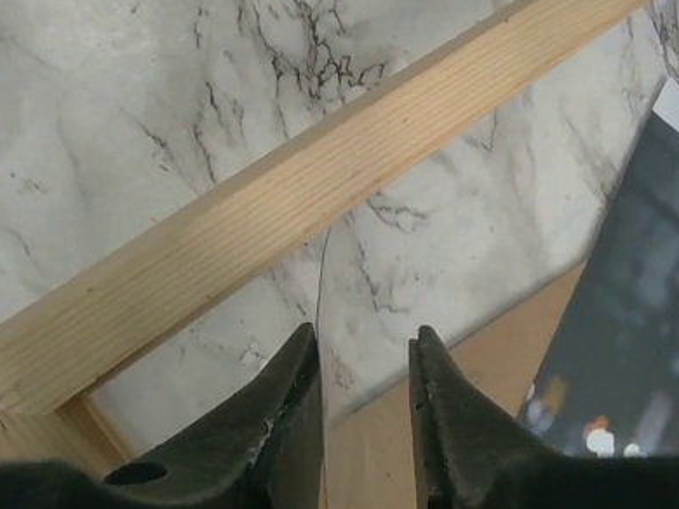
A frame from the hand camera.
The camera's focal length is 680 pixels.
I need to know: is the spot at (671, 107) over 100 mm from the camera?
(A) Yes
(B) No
A
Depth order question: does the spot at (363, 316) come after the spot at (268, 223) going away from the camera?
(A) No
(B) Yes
B
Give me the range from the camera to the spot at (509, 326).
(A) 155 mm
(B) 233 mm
B
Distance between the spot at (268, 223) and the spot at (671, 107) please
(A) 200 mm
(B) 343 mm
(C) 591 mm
A
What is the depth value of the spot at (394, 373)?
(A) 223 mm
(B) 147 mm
A
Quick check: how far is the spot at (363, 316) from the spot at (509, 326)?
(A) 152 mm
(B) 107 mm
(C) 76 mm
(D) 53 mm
D
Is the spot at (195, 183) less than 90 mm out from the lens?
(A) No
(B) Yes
A
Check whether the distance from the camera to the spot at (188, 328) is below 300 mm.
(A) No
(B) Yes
B
